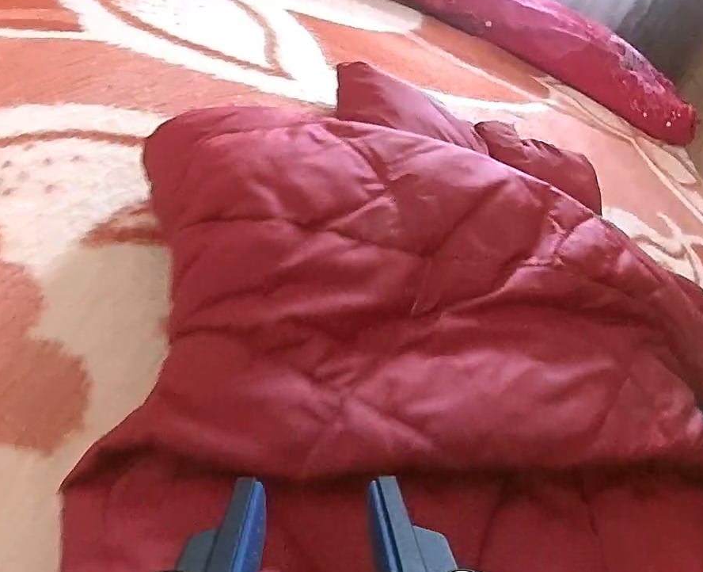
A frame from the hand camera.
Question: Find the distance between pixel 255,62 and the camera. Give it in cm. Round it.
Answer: About 42cm from the camera.

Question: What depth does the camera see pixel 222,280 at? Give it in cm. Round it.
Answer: It's roughly 17cm from the lens.

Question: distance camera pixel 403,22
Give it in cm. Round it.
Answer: It's about 68cm away.

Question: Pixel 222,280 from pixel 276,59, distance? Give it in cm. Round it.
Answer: Around 35cm.

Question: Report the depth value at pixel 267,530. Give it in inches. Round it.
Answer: Around 6in.

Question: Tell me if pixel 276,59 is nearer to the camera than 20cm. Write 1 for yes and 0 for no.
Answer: 0

